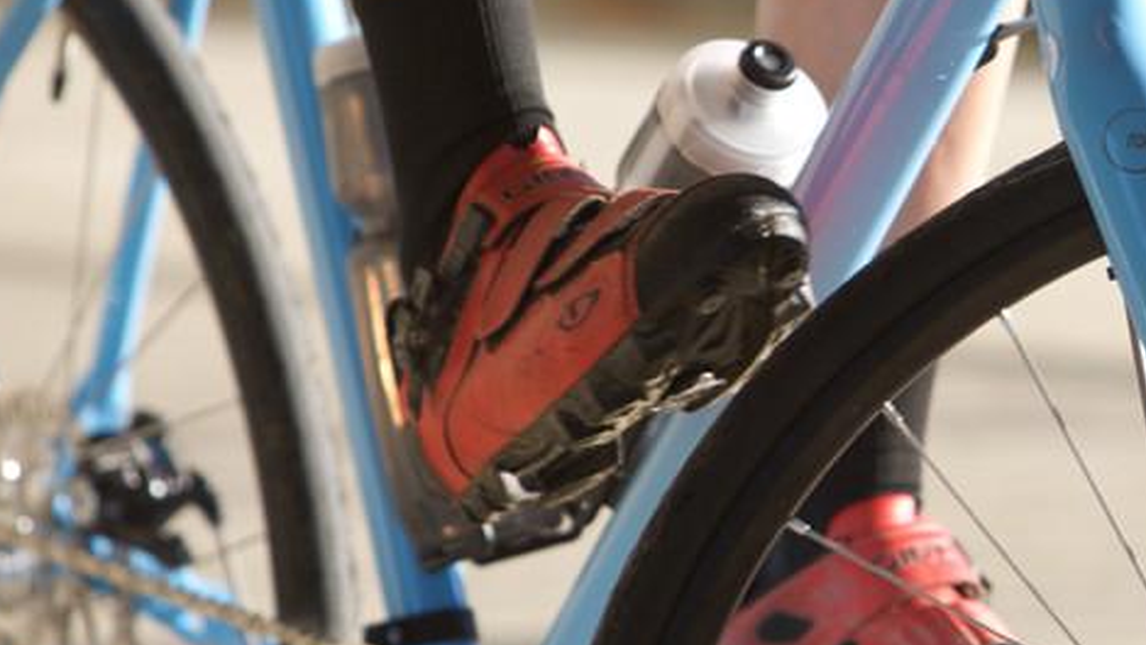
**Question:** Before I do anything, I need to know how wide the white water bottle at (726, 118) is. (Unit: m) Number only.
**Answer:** 0.06

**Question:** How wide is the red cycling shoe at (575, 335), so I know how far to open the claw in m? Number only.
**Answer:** 0.12

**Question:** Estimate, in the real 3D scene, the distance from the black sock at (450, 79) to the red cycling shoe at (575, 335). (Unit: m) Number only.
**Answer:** 0.17

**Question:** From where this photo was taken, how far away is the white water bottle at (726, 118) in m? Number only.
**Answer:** 2.00

